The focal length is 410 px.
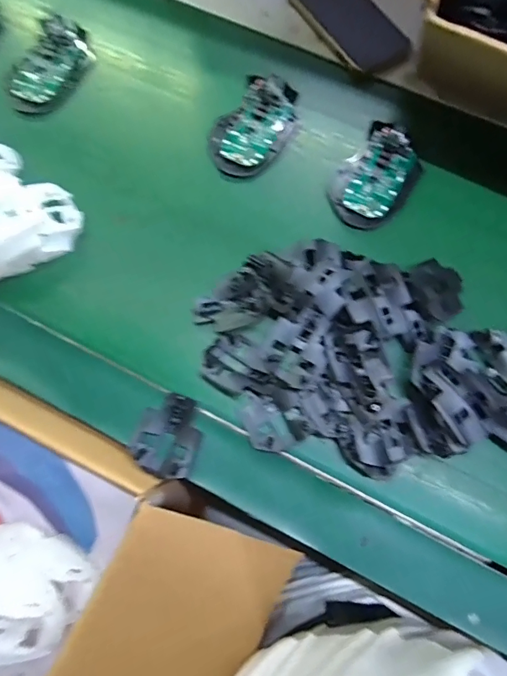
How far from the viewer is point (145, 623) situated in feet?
0.991

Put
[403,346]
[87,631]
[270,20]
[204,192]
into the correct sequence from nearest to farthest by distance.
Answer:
[87,631]
[403,346]
[204,192]
[270,20]

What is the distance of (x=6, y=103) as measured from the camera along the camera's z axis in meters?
0.420

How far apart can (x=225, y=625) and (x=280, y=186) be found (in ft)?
1.327

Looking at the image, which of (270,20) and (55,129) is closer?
(55,129)

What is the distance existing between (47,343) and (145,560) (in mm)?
198

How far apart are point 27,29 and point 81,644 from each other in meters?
0.576

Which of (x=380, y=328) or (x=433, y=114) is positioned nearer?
(x=380, y=328)

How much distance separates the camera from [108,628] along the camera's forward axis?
0.284 meters

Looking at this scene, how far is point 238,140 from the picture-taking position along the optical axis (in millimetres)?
406

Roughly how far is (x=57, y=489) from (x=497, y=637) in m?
0.366

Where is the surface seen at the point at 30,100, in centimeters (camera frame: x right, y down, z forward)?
(-23.1, -24.6, 42.1)

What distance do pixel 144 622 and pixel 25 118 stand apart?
479mm

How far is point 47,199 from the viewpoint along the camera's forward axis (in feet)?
1.205

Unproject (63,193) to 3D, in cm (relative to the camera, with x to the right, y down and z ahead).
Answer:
(-17.9, -13.5, 38.1)

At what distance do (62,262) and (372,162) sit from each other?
31.7cm

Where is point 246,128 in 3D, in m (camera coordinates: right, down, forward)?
(-0.007, -0.212, 0.410)

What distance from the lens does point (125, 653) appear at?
29.6 centimetres

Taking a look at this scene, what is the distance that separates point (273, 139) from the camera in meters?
0.410

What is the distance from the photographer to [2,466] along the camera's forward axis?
1.161 ft

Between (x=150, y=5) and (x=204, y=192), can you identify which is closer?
(x=204, y=192)

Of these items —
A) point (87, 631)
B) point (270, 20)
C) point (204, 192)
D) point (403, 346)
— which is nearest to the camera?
point (87, 631)

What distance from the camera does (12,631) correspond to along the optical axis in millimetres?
287
